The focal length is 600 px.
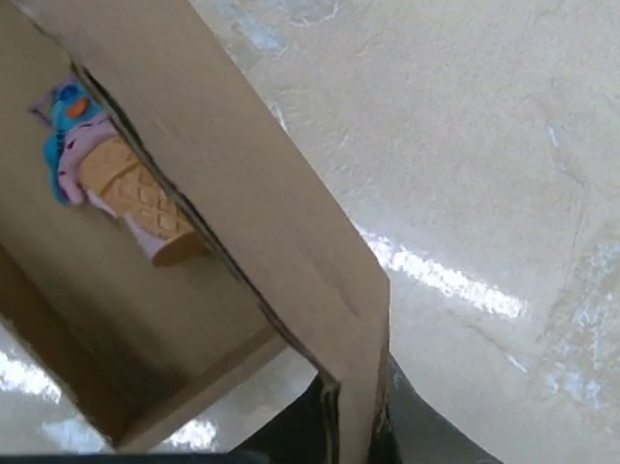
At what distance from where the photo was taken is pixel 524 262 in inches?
9.71

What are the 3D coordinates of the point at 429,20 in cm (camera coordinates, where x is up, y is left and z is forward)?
(8.8, -5.0, 25.0)

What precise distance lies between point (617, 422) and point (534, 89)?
15.1cm

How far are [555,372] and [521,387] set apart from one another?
17 millimetres

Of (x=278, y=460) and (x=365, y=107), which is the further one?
(x=365, y=107)

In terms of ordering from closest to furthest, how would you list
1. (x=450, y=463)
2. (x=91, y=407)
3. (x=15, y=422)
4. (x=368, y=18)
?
(x=450, y=463) → (x=91, y=407) → (x=15, y=422) → (x=368, y=18)

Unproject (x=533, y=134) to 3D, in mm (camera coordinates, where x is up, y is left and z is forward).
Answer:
(42, -96, 251)

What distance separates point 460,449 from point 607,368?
203 mm

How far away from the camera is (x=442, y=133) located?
247mm

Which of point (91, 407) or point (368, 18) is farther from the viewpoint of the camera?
point (368, 18)

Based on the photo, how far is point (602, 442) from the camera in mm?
244

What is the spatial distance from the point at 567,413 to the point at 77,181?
0.21m

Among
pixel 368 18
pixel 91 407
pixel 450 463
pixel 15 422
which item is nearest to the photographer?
pixel 450 463

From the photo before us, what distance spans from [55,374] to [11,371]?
0.04 metres

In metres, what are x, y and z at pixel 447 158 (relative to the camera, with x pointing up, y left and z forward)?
(0.030, -0.058, 0.247)

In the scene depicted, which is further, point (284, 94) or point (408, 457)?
point (284, 94)

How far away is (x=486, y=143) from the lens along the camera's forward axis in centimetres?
24.9

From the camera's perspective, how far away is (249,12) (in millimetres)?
244

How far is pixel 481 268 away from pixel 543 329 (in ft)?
0.13

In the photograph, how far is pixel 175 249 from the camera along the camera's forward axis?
205 millimetres

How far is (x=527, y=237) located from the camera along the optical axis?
24.7 cm

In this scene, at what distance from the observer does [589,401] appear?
245mm

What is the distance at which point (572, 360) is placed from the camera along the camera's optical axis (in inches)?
9.66
